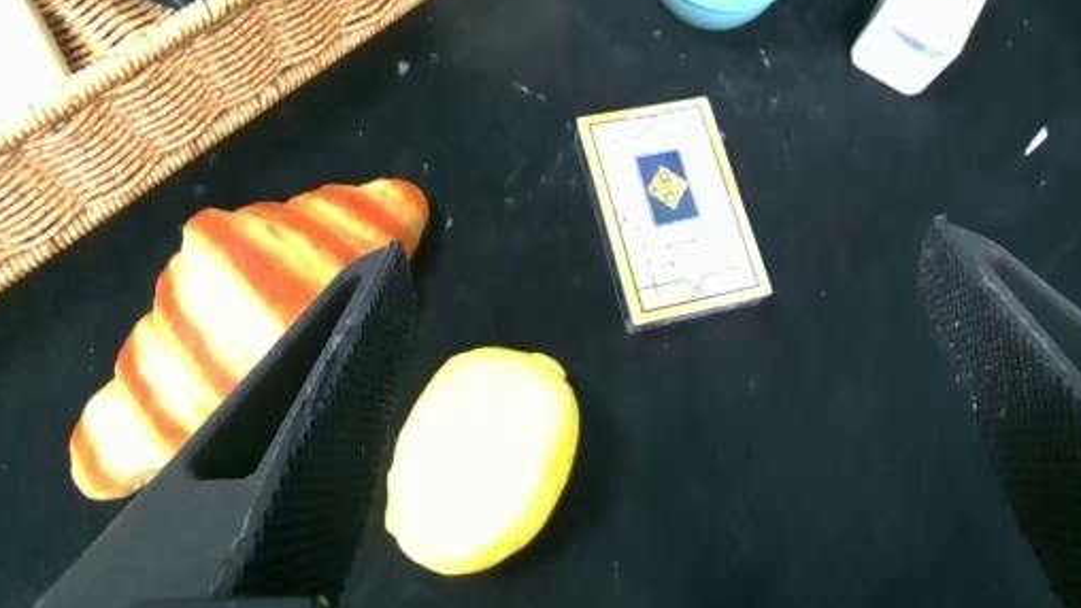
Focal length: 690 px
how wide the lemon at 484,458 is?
5.6 cm.

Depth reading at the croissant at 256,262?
23.5 cm.

